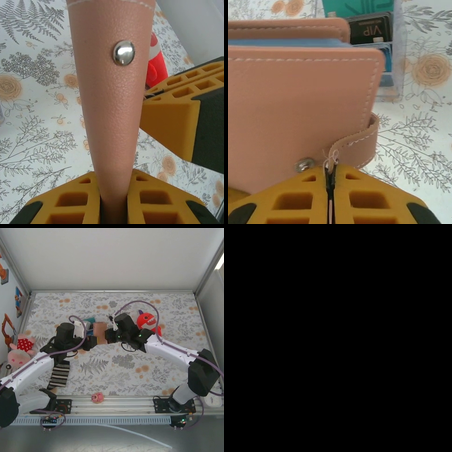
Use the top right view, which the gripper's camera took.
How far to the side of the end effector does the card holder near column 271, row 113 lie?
Left 20 millimetres
